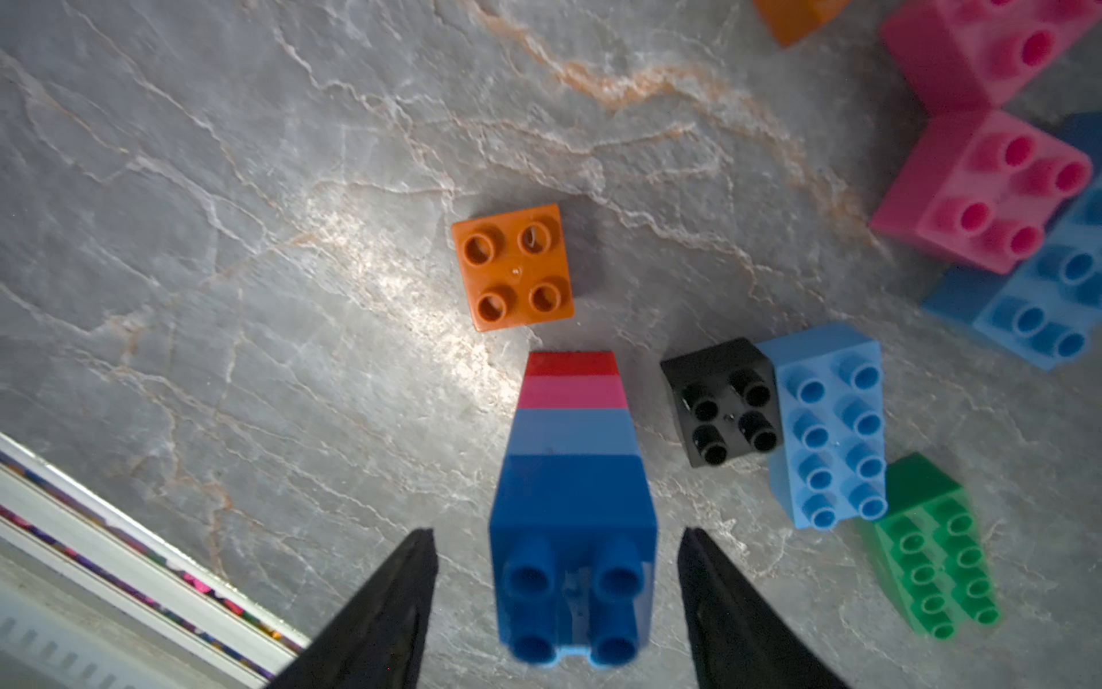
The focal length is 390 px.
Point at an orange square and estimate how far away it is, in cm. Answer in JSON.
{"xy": [513, 266], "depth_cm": 11.3}
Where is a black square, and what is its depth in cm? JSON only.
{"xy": [721, 403], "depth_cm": 12.6}
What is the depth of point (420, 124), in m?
0.119
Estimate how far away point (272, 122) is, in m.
0.120
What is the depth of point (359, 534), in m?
0.173
